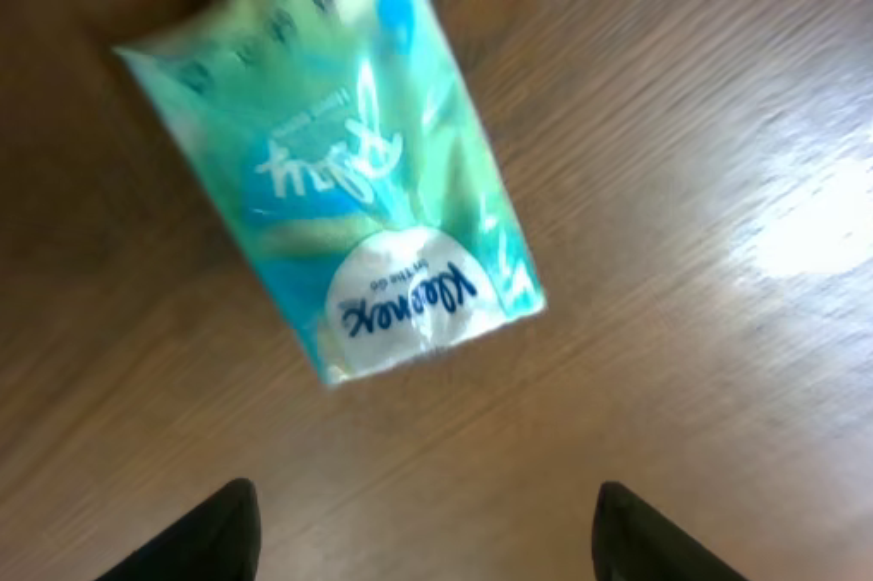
The approach depth from the fingertips to the teal packet is about 0.038 m.
For the TCP to aim directly at the teal packet, the required in-plane correction is 0.021 m to the left and 0.064 m up.
